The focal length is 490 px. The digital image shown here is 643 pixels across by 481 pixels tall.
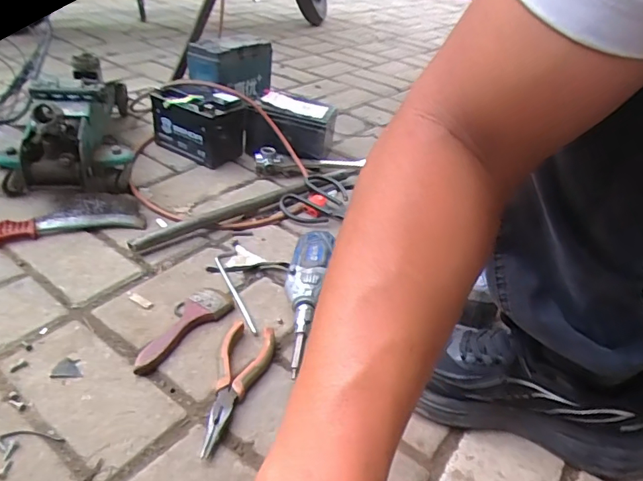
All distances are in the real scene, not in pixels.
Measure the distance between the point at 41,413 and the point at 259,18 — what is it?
1591mm

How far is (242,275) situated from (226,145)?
35.7cm

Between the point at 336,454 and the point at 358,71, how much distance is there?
4.323 ft

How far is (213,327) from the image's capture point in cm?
54.2

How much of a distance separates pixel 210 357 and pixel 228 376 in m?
0.044

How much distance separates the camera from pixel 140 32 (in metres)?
1.484

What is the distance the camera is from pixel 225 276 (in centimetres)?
61.9

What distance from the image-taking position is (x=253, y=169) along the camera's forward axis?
2.802ft

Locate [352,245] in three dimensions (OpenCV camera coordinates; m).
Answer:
(0.016, 0.002, 0.256)

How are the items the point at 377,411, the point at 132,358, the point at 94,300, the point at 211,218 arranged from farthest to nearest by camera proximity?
the point at 211,218, the point at 94,300, the point at 132,358, the point at 377,411

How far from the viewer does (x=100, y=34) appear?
1.441m

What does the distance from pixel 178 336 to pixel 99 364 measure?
8.0cm

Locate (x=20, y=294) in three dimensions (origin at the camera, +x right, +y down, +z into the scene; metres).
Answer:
(-0.343, 0.061, 0.553)

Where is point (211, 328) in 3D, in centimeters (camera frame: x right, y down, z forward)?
(-12.2, 9.8, 54.1)

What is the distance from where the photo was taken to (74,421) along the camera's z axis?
1.431 ft

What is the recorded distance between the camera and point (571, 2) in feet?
0.660

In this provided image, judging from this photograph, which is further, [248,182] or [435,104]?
[248,182]

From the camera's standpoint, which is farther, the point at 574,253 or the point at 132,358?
the point at 132,358

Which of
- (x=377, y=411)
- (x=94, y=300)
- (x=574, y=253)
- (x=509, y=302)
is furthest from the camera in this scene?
(x=94, y=300)

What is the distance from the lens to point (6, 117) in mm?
859

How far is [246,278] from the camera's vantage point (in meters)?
0.624

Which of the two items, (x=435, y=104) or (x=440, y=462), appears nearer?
(x=435, y=104)

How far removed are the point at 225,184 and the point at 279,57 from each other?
0.725 metres
